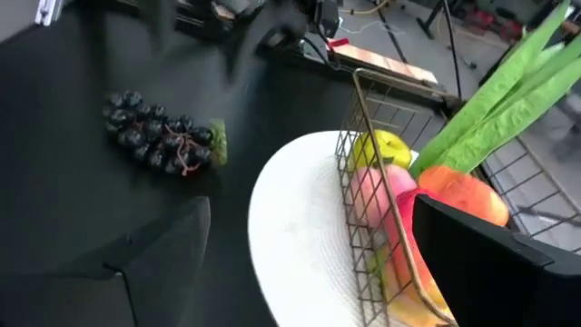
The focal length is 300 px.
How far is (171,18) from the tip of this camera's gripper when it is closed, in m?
0.161

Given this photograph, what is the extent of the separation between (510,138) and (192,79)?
429mm

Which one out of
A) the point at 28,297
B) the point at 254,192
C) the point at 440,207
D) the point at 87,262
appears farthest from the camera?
the point at 254,192

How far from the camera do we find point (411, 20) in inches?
165.77

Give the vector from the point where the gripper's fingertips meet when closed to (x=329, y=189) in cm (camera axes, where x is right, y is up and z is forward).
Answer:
(4.1, -1.5, 26.5)

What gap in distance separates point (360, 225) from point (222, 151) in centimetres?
18.0

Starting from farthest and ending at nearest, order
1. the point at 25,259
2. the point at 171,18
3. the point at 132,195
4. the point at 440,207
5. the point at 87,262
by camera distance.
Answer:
the point at 132,195, the point at 25,259, the point at 171,18, the point at 440,207, the point at 87,262

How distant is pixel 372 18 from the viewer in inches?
145.88

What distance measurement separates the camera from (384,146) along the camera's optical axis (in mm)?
353

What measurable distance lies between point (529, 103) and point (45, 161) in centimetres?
52.0

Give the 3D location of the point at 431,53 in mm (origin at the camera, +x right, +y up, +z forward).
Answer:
(1698, 1295, 3470)

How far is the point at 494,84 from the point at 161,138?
38.3 centimetres

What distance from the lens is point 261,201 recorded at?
331 mm

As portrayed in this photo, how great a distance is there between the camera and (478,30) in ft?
13.892

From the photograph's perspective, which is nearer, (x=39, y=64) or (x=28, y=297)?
(x=28, y=297)

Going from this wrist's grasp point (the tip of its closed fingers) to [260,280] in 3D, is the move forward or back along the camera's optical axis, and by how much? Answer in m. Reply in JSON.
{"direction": "forward", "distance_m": 0.160}

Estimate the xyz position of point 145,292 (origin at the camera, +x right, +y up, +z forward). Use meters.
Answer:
(-0.032, -0.029, 0.066)

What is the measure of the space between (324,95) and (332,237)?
288 millimetres

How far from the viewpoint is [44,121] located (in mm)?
319

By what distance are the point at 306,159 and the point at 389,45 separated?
3295 millimetres

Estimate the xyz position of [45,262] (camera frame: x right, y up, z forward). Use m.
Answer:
(-0.192, -0.079, 0.230)

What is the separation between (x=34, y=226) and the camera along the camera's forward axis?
245mm

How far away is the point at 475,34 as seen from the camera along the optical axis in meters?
4.276

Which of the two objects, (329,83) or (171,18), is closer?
(171,18)

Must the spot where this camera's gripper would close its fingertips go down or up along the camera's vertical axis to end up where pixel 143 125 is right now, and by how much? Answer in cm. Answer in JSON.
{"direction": "up", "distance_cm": 5.7}

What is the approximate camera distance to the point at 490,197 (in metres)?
0.278
